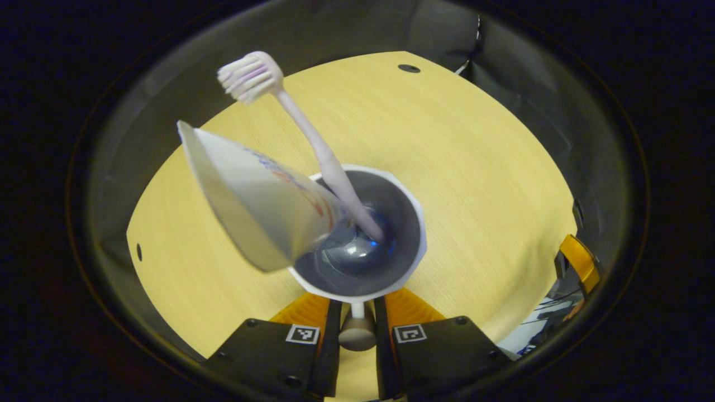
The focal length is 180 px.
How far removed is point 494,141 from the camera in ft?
0.878

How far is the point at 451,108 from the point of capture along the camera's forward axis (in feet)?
0.959

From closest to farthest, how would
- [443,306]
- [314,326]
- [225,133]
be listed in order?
1. [314,326]
2. [443,306]
3. [225,133]

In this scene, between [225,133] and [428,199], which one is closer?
[428,199]

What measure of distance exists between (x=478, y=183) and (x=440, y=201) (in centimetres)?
8.8

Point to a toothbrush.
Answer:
(313, 139)

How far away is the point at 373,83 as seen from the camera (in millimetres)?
317

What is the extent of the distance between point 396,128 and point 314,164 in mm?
156

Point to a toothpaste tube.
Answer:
(257,195)

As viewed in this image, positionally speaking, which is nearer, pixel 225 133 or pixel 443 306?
pixel 443 306

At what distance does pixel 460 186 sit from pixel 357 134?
19.0cm

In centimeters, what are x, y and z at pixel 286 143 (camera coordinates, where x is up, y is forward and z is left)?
(11.7, 27.3, 12.2)

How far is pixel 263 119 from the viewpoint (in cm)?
29.7

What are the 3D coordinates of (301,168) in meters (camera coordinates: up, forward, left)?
(0.059, 0.257, 0.085)

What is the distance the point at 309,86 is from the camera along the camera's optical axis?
1.054ft

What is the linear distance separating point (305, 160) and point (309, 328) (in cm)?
25.3

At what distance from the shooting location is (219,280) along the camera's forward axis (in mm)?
205

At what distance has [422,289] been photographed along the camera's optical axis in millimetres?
203

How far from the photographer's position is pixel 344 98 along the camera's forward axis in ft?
0.991
